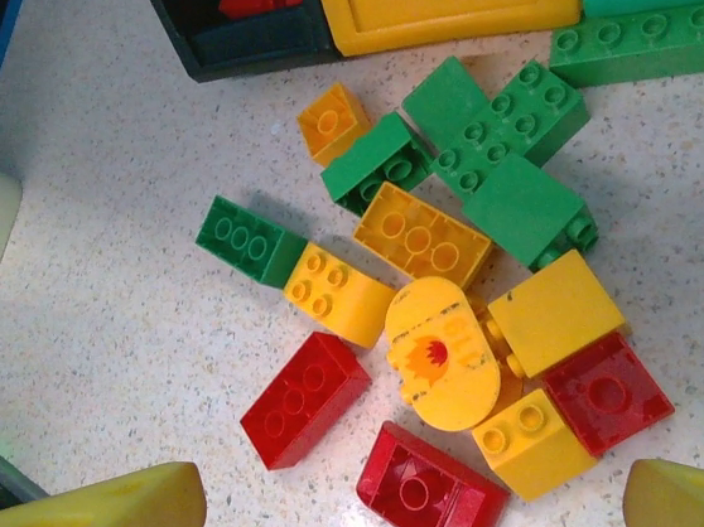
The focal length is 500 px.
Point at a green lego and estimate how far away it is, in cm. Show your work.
Position in the image: (265, 251)
Opposite edges: (236, 269), (262, 218)
Size in the image = sqrt((262 - 236)**2 + (269 - 218)**2) = 57 px
True size ~ 3.2 cm
Depth = focal length * true size / size in the image = 500 * 3.2 / 57 = 28.1 cm
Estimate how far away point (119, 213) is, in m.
0.378
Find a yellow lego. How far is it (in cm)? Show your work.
Position in the image: (348, 301)
Opposite edges: (323, 325), (355, 269)
Size in the image = sqrt((355 - 323)**2 + (325 - 269)**2) = 64 px
True size ~ 3.1 cm
Depth = focal length * true size / size in the image = 500 * 3.1 / 64 = 24.2 cm
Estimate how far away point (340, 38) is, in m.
0.245
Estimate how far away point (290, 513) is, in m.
0.252
